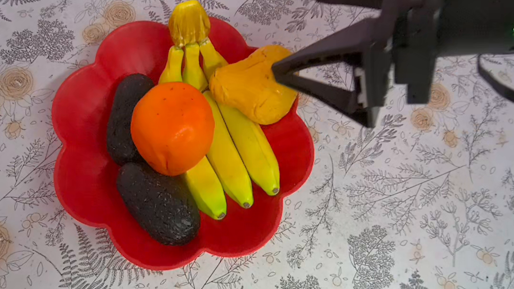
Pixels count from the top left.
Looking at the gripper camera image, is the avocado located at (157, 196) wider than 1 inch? yes
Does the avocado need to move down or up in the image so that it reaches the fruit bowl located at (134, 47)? up
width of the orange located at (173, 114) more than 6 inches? no
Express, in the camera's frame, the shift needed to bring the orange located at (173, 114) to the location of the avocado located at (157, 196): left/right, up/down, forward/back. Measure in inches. left by 0.6 inches, down by 2.6 inches and forward by 0.3 inches
